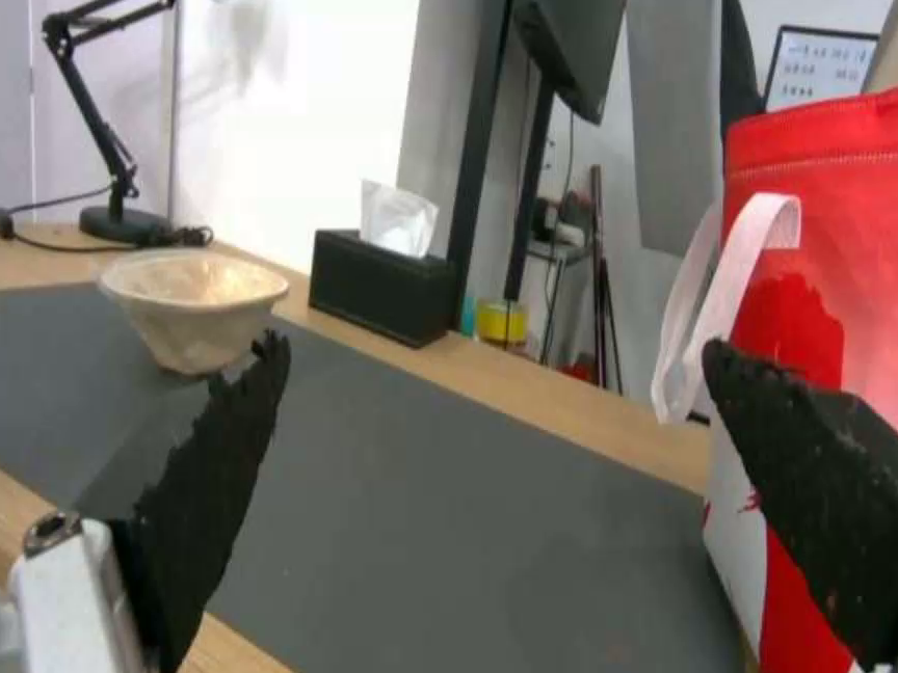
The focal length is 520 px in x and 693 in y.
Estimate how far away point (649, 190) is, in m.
1.921
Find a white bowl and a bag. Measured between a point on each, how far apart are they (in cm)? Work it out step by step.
White bowl: pixel (197, 306), depth ≈ 45.7 cm
Bag: pixel (832, 286), depth ≈ 26.9 cm
Gap across the image ≈ 42.7 cm
Depth gap = 45.7 − 26.9 = 18.8 cm
Total distance = √(gap across the image² + depth gap²) = √(42.7² + 18.8²) = 46.7 cm
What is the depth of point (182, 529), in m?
0.082
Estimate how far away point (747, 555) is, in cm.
31.6
